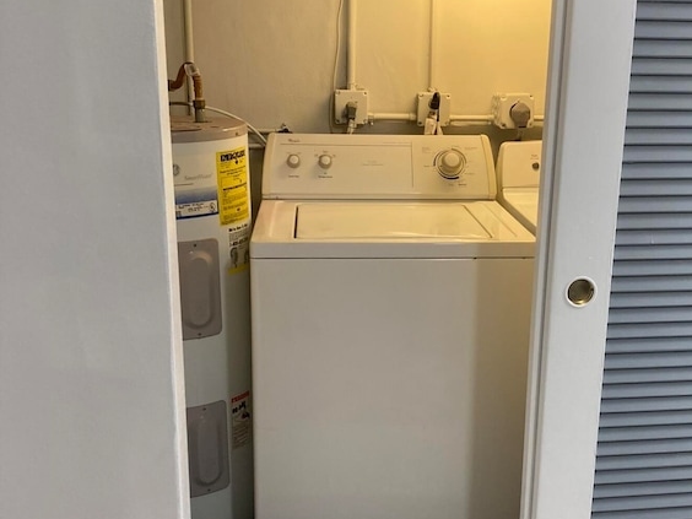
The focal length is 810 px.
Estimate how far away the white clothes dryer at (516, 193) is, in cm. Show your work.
Opposite edges: (538, 140), (531, 232)
True span ≈ 26.8 cm
Span in the image = √((538 - 531)² + (232 - 140)²) = 92 px
Distance = focal length × true span / span in the image = 810 × 26.8 / 92 = 236.0 cm
